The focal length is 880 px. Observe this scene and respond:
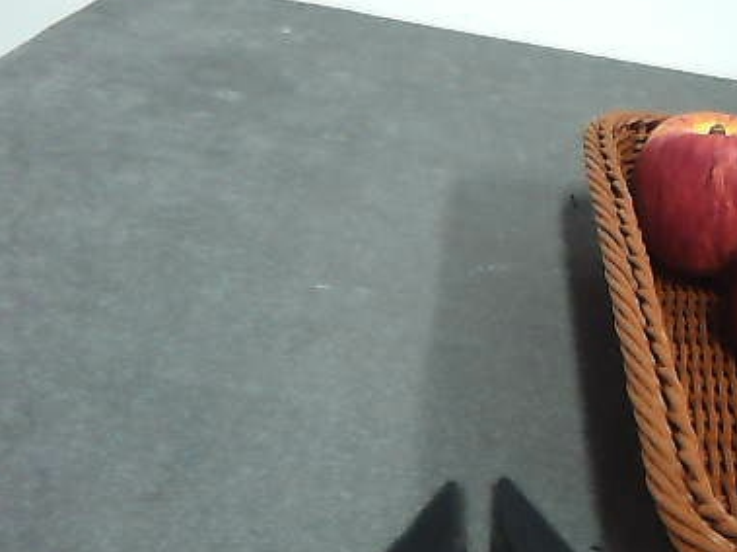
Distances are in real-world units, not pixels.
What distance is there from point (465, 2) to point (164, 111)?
0.293 m

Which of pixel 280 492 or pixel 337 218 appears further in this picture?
pixel 337 218

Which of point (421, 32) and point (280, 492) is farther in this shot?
point (421, 32)

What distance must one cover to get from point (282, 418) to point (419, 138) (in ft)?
0.836

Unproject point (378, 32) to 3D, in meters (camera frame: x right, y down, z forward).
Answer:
(0.008, -0.184, 0.676)

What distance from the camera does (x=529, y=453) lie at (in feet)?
0.976

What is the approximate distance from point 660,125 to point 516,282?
0.318 feet

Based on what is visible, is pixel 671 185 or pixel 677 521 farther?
pixel 671 185

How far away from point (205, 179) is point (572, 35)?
0.378 meters

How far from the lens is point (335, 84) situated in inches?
22.59

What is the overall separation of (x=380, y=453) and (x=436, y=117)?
11.89 inches

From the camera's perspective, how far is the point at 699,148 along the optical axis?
1.169 ft

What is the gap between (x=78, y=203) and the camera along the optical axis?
0.414 meters

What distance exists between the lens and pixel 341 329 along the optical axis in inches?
13.78

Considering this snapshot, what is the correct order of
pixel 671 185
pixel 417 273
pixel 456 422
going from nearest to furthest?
pixel 456 422
pixel 671 185
pixel 417 273

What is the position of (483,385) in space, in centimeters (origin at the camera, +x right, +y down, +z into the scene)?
(4.3, 4.1, 32.7)

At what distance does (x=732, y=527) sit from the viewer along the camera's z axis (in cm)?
19.2

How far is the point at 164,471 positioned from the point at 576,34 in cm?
53.8

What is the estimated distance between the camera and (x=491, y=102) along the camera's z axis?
582mm

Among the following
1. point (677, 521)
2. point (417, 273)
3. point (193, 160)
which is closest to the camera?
point (677, 521)

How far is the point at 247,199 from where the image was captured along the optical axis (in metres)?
0.433

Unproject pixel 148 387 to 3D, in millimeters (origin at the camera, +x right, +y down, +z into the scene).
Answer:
(-74, 38, 312)

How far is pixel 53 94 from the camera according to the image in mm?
512
